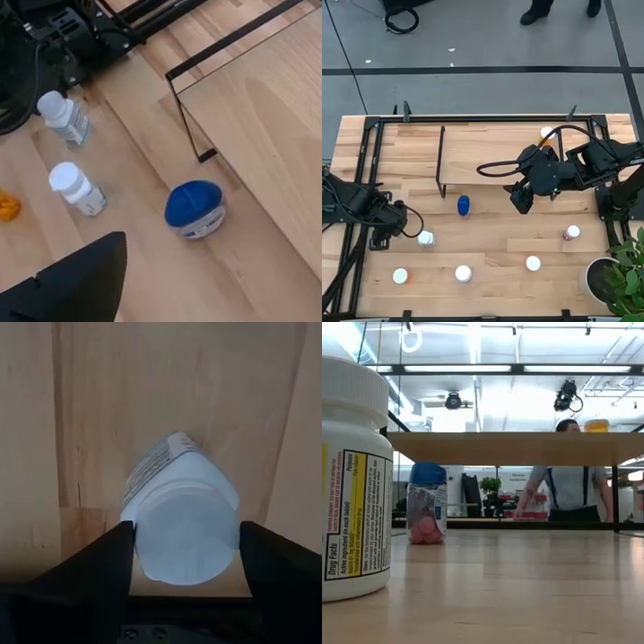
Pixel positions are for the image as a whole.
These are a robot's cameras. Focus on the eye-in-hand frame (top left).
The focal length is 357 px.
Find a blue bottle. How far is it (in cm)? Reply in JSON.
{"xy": [195, 207], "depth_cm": 38.6}
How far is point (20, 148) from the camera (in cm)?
58.4
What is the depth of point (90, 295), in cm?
7.8
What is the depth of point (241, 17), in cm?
61.2
